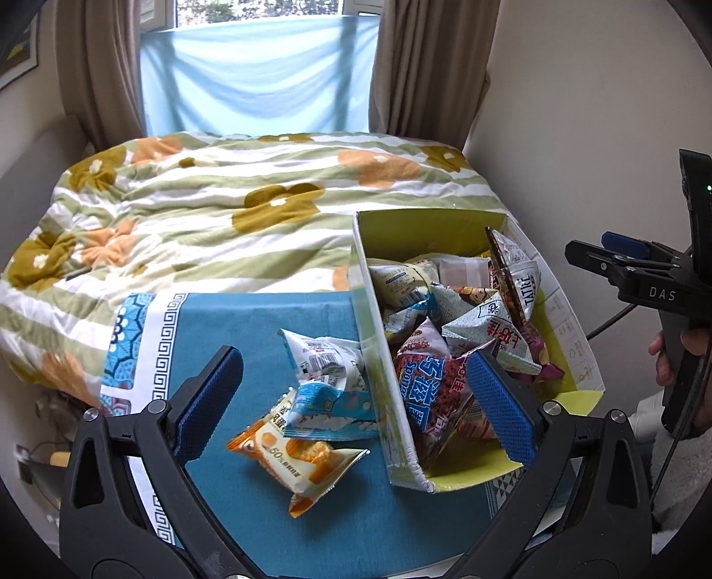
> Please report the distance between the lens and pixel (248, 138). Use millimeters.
About 1038 millimeters
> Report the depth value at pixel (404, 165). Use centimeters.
About 92.9 centimeters
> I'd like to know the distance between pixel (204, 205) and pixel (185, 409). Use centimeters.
About 86.6 centimeters
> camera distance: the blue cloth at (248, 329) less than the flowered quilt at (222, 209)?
Yes
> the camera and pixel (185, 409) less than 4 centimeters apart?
No
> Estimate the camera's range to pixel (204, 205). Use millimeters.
About 768 millimeters
